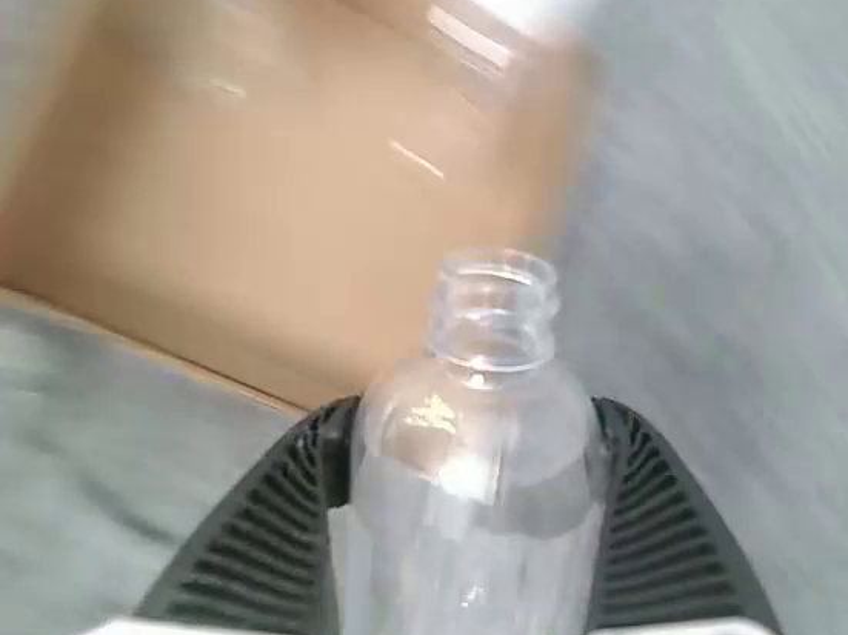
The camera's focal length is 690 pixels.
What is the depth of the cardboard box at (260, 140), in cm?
24.9
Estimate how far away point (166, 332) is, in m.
0.248
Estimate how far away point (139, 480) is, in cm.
23.8
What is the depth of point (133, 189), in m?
0.251
